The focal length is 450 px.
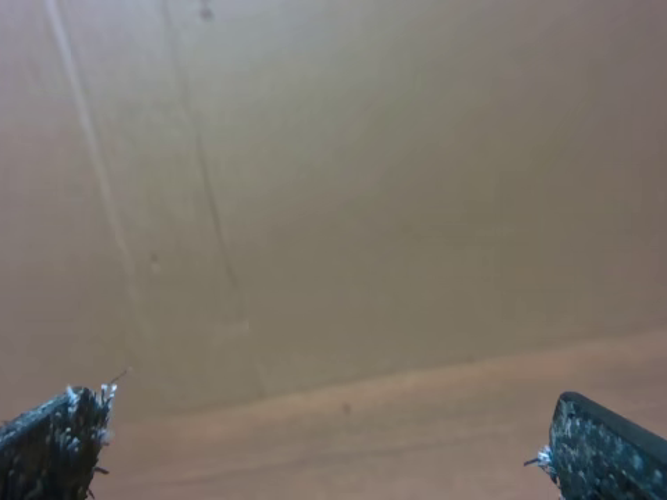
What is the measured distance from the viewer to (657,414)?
1.406 feet

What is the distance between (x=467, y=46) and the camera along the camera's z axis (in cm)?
54.0

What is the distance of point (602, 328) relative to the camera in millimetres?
602

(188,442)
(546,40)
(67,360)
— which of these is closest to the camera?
(546,40)

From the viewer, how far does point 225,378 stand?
0.648 m

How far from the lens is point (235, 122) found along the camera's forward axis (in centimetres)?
57.5

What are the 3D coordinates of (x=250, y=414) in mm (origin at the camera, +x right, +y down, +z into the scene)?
(-112, 224, 614)

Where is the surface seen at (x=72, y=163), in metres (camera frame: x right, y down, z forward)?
(-0.348, -0.116, 0.599)

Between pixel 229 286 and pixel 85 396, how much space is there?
0.543 metres

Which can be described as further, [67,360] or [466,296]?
[67,360]

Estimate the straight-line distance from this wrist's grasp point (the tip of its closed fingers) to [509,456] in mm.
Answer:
399

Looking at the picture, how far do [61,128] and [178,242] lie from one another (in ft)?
0.696

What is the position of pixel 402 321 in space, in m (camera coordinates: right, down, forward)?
(0.094, 0.097, 0.615)

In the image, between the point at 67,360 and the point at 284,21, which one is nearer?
the point at 284,21

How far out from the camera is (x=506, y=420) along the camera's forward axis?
474mm

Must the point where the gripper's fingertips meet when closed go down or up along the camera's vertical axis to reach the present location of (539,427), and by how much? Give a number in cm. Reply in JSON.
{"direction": "down", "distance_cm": 14.3}

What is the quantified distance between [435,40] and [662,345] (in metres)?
0.458

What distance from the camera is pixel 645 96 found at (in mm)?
540

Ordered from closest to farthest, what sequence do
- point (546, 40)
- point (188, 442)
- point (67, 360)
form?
point (546, 40)
point (188, 442)
point (67, 360)

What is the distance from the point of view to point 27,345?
25.84 inches

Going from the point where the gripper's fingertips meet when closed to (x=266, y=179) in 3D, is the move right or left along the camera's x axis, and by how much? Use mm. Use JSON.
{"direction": "left", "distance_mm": 87}

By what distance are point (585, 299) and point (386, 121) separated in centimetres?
35.2

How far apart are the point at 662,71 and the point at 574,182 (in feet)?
0.524

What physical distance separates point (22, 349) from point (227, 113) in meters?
0.461

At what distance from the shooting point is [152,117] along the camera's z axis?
0.581 m

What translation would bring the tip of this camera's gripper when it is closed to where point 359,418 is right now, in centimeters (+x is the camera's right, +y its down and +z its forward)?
(3.1, 16.8, 44.6)
